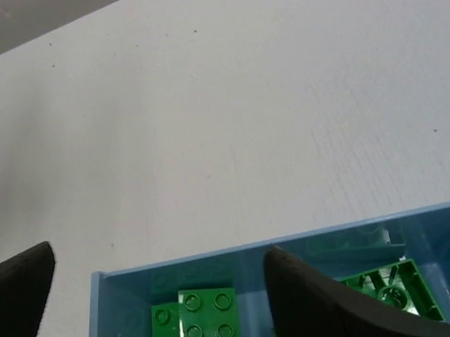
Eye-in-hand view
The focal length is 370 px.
<question>On the screen, to get to the light blue bin located at x=438, y=234, which vertical direction does the green brick located at x=398, y=286 need to take?</question>
<answer>up</answer>
<question>Horizontally in the image, which side of the light blue bin located at x=438, y=234 is the gripper on?</question>
<answer>left</answer>
<question>If the robot moves its gripper to the right, does the gripper move toward the green brick located at x=398, y=286? True or false?</question>
<answer>true</answer>
